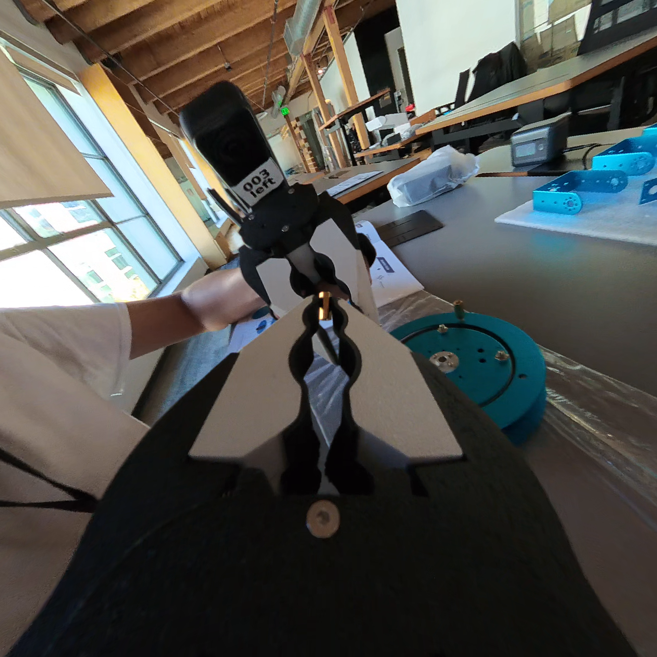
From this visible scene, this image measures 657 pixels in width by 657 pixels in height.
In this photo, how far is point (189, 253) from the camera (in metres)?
4.671

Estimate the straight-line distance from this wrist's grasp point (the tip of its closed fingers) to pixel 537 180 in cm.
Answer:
50.7

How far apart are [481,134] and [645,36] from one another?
635 millimetres

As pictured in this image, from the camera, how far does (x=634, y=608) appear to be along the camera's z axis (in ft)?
0.338

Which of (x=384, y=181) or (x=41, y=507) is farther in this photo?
(x=384, y=181)

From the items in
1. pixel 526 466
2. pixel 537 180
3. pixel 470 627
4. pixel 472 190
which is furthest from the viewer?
pixel 472 190

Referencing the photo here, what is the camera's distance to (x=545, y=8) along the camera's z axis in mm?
3374

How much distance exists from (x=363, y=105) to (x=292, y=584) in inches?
178.66

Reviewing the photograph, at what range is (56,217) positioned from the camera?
2456 millimetres

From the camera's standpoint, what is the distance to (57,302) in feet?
6.779

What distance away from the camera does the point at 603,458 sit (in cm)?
14.1

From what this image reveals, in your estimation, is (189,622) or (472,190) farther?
(472,190)

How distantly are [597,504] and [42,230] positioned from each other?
336.9 centimetres

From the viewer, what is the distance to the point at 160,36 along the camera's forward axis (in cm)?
428.4

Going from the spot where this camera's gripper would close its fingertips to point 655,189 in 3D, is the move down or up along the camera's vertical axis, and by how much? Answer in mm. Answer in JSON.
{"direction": "up", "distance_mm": 124}

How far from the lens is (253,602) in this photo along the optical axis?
4.1cm

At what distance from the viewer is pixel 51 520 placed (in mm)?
235

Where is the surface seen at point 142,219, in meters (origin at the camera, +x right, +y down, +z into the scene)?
(-2.762, -1.615, 4.085)

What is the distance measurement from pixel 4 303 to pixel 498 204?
2602 mm

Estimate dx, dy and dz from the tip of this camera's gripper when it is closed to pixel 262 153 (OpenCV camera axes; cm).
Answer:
(-4.7, -11.0, 4.5)

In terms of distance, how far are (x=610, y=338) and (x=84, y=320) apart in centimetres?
52.1

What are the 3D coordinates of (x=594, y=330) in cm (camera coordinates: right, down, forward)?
(19.2, 0.1, 19.9)

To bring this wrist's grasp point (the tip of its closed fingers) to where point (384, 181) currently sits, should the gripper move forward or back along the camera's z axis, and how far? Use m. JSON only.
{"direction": "forward", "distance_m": 0.942}

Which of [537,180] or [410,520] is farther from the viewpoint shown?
[537,180]

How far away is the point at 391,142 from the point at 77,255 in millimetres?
3103

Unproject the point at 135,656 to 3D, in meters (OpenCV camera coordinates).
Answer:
(-0.025, 0.043, 0.036)

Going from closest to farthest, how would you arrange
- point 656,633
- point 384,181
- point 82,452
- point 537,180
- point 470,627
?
point 470,627, point 656,633, point 82,452, point 537,180, point 384,181
